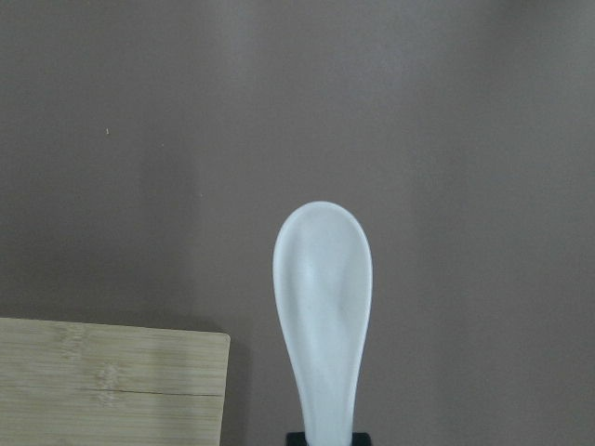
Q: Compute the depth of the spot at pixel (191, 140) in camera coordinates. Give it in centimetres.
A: 28.7 cm
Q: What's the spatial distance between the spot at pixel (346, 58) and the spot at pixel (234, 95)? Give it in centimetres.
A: 8.9 cm
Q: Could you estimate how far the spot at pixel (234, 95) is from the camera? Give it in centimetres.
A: 29.9 cm
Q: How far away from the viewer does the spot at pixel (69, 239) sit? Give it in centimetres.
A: 26.1 cm
